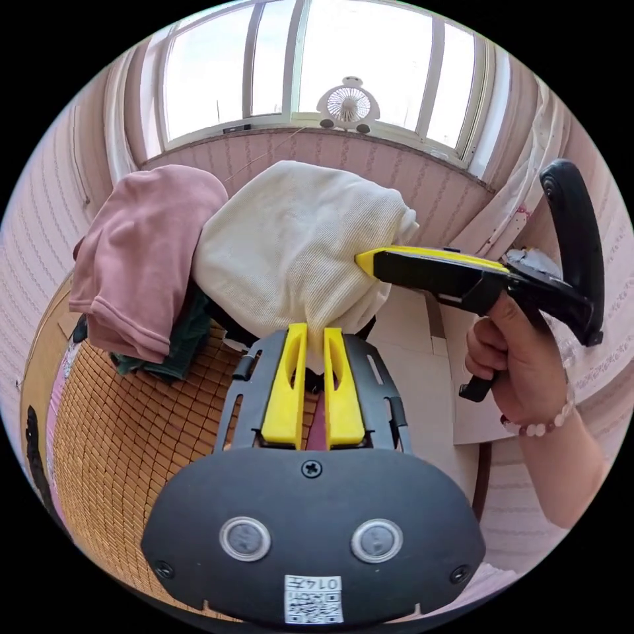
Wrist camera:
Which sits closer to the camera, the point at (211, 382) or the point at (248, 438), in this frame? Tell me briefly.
The closer one is the point at (248, 438).

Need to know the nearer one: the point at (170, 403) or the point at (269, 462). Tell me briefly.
The point at (269, 462) is nearer.

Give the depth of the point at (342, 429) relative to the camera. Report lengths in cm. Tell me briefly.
Close to 6.4 cm.

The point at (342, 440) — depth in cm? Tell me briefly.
About 6.1 cm from the camera.

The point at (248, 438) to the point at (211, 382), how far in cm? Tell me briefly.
It's about 33.9 cm.

